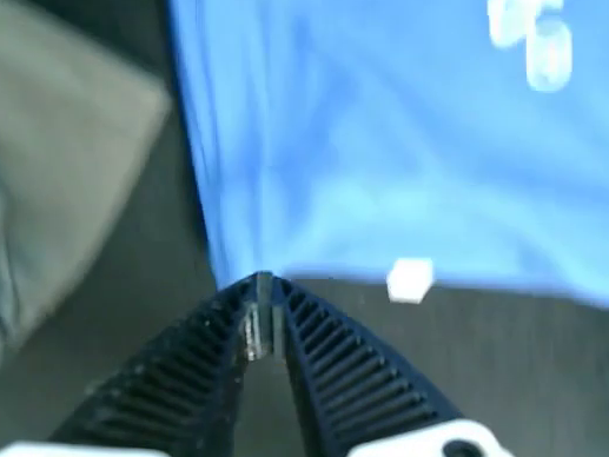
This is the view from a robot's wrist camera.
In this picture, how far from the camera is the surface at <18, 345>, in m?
0.227 meters.
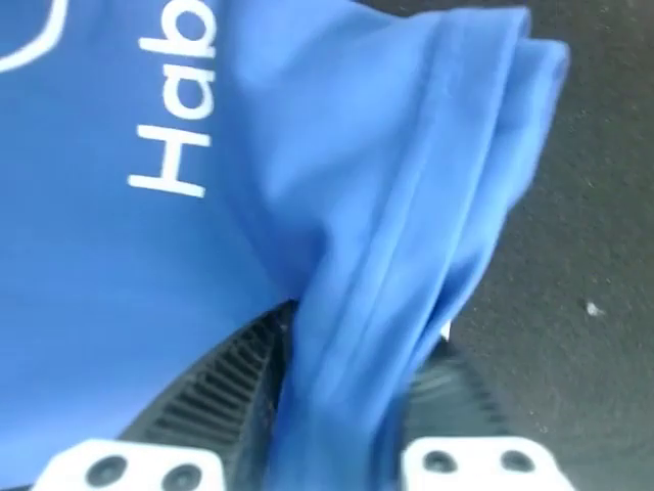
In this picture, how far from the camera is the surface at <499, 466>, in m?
0.075 meters.
